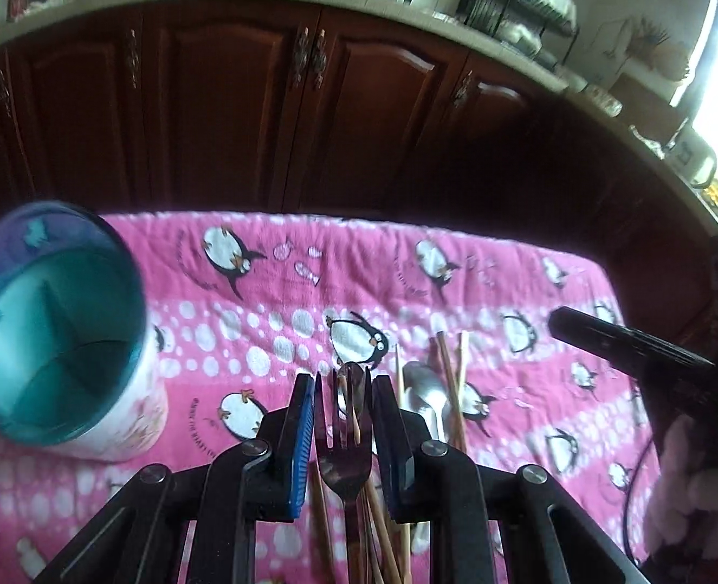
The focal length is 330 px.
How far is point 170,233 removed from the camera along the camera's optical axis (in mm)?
247

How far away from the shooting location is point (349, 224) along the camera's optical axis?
0.304 metres

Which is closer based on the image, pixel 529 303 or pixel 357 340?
pixel 357 340

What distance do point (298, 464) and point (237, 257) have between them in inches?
8.58

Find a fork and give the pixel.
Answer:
(344, 455)

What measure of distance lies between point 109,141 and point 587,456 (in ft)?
3.700

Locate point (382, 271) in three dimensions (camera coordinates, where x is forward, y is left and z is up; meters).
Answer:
(0.303, -0.021, 0.019)

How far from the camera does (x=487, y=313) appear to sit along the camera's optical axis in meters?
0.343

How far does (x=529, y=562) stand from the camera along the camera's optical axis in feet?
0.145

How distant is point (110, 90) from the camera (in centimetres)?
52.2

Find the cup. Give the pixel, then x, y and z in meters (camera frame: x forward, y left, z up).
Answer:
(59, 332), at (0.142, 0.183, -0.022)

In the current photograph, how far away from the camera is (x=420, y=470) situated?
7.8cm

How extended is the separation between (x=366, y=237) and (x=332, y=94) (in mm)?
632

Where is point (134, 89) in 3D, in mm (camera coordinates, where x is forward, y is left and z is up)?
(552, 522, 494)

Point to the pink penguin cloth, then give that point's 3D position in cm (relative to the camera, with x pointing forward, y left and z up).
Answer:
(292, 299), at (27.8, 5.6, -0.6)

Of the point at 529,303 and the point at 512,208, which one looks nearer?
the point at 529,303

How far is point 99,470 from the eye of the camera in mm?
158

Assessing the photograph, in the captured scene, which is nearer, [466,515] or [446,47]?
[466,515]

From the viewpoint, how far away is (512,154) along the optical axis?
100.9 centimetres

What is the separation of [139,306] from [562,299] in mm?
450
